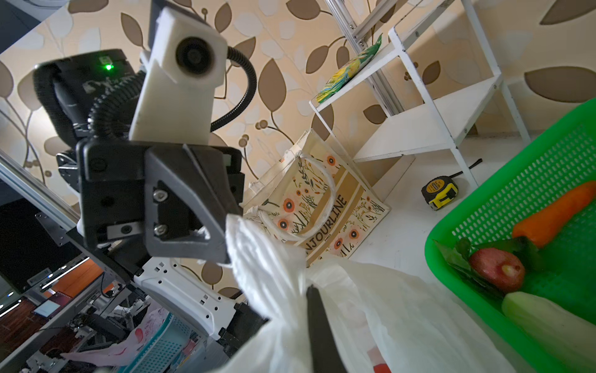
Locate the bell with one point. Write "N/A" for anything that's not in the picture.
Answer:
N/A
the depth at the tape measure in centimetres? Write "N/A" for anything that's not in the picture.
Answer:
47.2 cm
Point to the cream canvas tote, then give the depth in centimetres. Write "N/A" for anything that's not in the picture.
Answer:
column 318, row 207, 51.5 cm
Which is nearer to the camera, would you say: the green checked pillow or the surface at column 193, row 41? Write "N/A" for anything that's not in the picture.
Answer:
N/A
